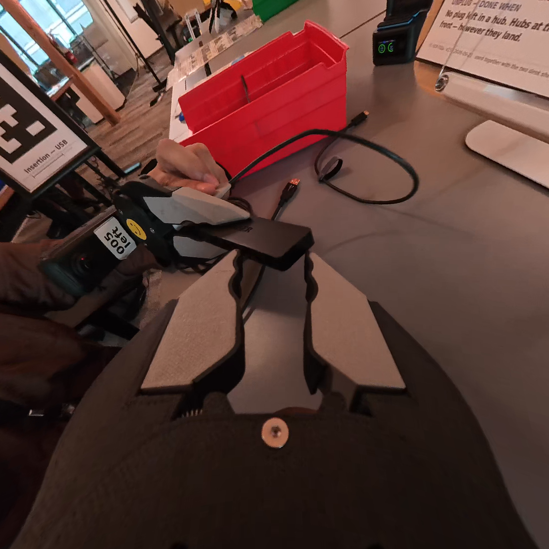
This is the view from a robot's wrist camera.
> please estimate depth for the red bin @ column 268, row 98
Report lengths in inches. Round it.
~12 inches
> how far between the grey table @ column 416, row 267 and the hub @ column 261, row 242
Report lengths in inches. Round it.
~7 inches
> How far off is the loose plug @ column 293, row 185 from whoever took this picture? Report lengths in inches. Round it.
~14 inches
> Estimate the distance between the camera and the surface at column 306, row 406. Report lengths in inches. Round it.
~8 inches
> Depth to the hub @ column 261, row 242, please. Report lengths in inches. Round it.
~6 inches
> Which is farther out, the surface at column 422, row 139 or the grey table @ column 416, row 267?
The surface at column 422, row 139
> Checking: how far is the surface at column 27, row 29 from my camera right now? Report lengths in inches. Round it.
~124 inches
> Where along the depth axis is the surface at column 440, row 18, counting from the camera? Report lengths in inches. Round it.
~8 inches
